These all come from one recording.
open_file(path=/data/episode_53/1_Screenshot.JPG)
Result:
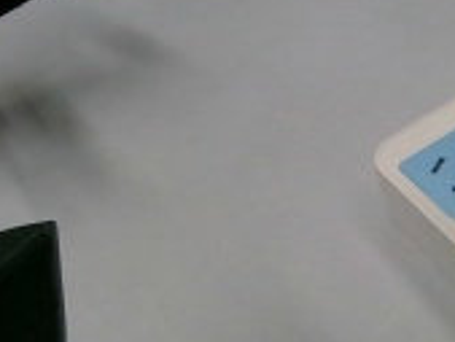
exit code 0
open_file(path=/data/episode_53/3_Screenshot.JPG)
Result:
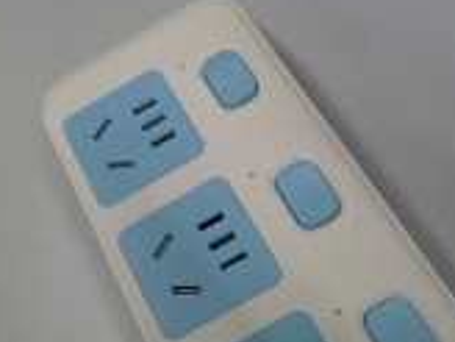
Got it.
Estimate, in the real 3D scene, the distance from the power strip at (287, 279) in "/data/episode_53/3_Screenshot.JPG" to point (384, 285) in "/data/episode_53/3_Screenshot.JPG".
about 0.9 in

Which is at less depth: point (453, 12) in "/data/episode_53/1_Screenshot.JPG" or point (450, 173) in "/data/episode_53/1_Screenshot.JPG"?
point (450, 173) in "/data/episode_53/1_Screenshot.JPG"

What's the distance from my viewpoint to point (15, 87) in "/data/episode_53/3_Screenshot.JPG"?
about 8.9 in

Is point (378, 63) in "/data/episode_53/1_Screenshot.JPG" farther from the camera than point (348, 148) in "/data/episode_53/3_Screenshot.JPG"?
yes

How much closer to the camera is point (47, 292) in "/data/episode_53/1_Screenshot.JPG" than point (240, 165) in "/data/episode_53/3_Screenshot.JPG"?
3.0 in

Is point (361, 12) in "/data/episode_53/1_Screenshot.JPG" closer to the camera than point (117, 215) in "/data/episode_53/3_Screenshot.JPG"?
no

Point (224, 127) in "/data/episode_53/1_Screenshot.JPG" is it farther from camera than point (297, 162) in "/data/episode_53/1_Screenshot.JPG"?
yes

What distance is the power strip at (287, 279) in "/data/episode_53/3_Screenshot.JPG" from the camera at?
about 6.0 in

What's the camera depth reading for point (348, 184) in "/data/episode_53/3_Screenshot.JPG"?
about 6.3 in

